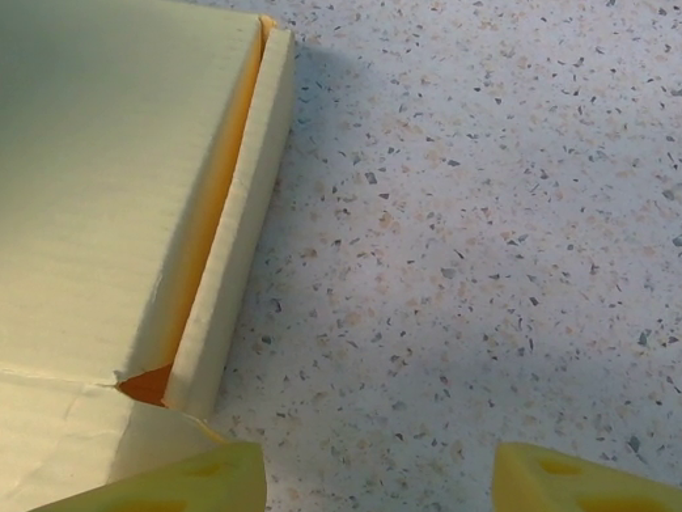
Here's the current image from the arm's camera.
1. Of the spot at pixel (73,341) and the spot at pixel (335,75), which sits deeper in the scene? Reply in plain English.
Between the spot at pixel (335,75) and the spot at pixel (73,341), the one that lies farther from the camera is the spot at pixel (335,75).
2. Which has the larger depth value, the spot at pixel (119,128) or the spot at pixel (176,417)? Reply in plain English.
As for the spot at pixel (119,128) and the spot at pixel (176,417), the farther away is the spot at pixel (119,128).
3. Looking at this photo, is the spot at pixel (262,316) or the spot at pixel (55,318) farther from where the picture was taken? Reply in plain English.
Of the spot at pixel (262,316) and the spot at pixel (55,318), the camera is farther from the spot at pixel (262,316).
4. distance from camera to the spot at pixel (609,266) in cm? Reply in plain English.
The spot at pixel (609,266) has a depth from the camera of 15.8 centimetres.
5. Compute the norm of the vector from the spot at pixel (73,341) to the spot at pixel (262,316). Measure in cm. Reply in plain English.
In the real scene, the spot at pixel (73,341) and the spot at pixel (262,316) are separated by 6.0 centimetres, point to point.
